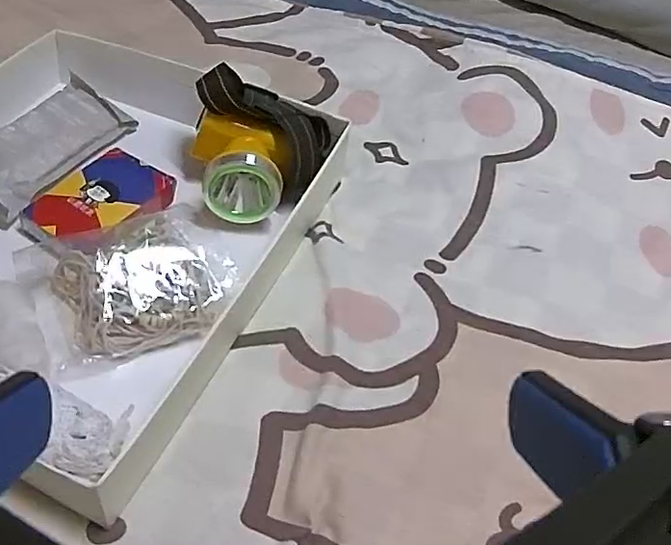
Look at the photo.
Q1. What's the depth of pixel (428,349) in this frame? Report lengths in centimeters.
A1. 40.9 centimeters

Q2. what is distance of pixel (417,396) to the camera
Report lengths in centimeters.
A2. 38.6 centimeters

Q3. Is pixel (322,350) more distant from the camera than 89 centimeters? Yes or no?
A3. no

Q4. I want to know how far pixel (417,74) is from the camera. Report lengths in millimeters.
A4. 584 millimeters

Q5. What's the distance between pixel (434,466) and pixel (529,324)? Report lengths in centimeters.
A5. 11.7 centimeters

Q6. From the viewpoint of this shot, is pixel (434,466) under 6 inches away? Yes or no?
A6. no

